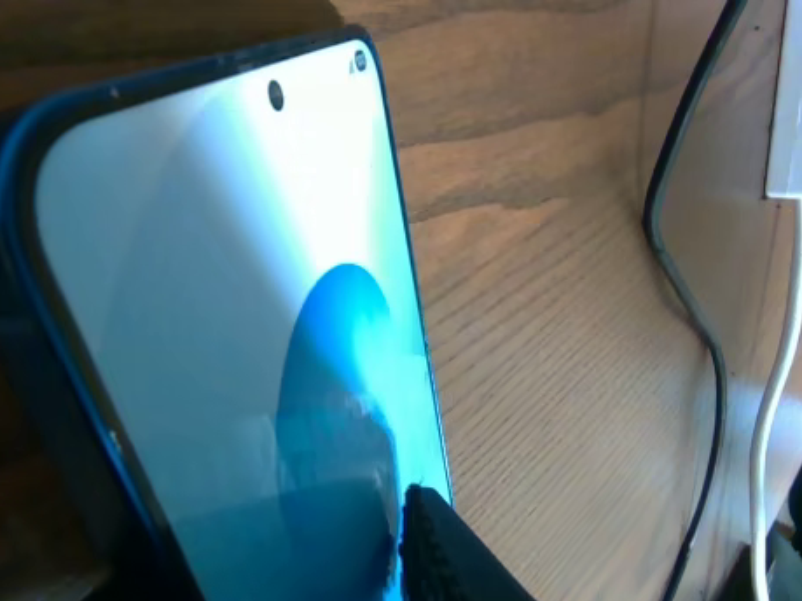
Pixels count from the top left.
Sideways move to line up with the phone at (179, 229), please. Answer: Roughly 1.5cm to the left for the phone at (179, 229).
